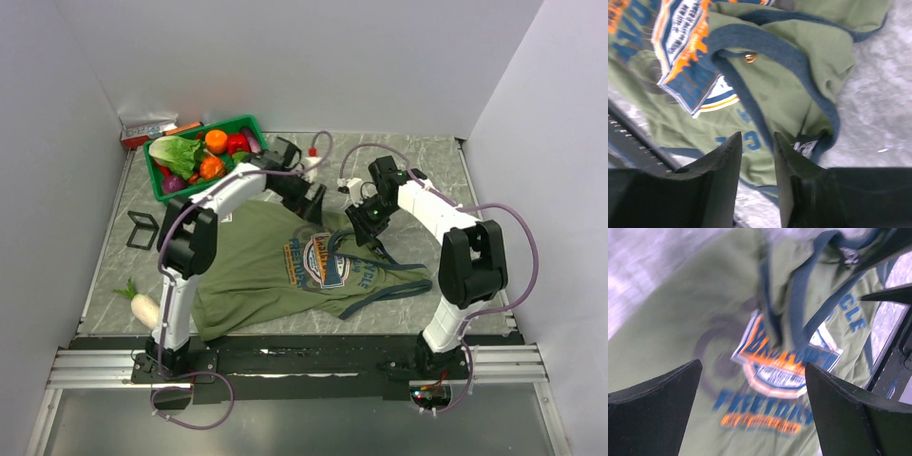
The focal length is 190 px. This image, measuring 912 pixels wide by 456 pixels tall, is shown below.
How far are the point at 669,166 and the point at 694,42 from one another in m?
0.244

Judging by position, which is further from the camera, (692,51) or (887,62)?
(692,51)

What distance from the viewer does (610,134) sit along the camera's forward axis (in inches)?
12.91

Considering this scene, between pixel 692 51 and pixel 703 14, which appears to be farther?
pixel 692 51

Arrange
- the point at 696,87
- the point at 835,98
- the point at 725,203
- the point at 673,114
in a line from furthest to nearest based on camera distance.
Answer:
the point at 673,114 → the point at 696,87 → the point at 835,98 → the point at 725,203

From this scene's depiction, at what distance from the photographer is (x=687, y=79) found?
215mm

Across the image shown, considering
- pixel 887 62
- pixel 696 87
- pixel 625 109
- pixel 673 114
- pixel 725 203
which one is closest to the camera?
pixel 725 203

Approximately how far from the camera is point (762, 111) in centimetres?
20.3

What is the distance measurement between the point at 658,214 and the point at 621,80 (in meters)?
0.243

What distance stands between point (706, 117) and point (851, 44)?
0.573ft

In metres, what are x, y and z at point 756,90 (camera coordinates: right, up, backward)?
(-0.008, 0.023, -0.189)

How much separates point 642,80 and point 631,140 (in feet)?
0.532

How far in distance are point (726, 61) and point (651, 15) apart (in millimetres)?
96

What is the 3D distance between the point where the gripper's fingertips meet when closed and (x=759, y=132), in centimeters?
6.2

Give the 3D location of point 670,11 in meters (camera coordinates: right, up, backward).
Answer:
(-0.094, 0.102, -0.185)

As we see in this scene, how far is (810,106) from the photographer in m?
0.189

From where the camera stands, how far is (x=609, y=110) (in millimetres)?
304

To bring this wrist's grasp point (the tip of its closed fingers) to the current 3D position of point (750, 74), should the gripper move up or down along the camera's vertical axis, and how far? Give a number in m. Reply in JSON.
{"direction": "up", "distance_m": 0.056}

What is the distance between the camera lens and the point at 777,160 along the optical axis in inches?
4.19

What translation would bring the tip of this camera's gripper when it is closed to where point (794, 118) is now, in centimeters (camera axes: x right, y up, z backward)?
(3.8, 1.2, -5.3)

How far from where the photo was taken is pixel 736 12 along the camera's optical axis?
0.520 ft

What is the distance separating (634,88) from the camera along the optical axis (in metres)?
0.225

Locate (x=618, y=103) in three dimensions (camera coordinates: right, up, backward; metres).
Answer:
(-0.228, 0.014, -0.290)

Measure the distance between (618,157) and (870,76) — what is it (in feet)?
1.441

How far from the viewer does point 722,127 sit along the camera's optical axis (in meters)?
0.236

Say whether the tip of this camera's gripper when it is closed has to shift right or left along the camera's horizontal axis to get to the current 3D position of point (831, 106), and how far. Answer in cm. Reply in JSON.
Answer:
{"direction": "right", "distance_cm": 6.5}
